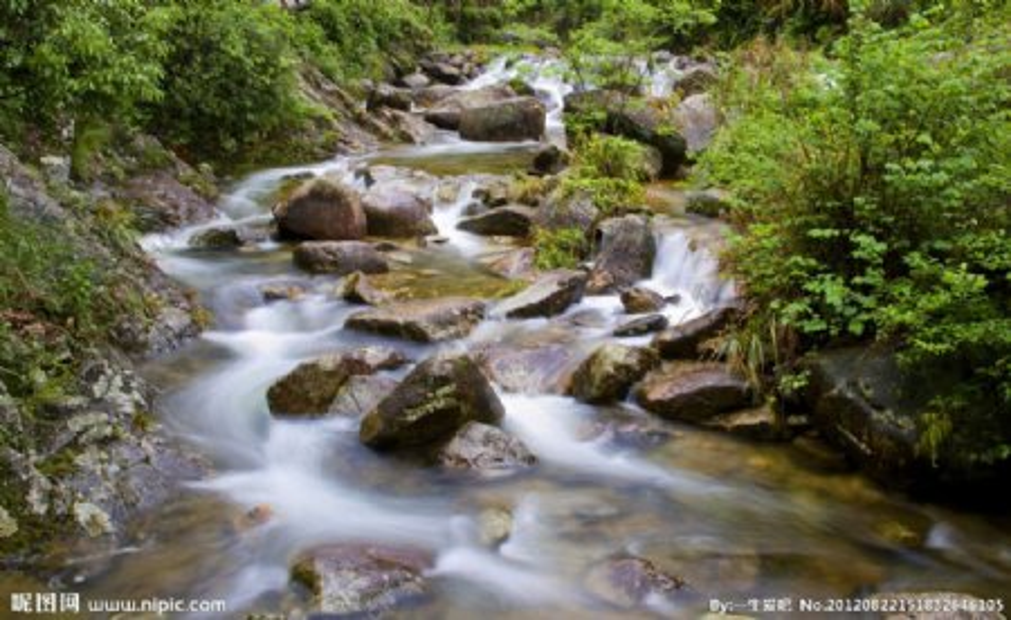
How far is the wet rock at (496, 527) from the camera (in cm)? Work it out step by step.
Endpoints: (494, 506), (494, 548)
True size ≈ 25.1 cm
Size in the image = 548 - 506 = 42 px
Focal length ≈ 890 px
Depth = focal length * true size / size in the image = 890 * 25.1 / 42 = 531.9 cm
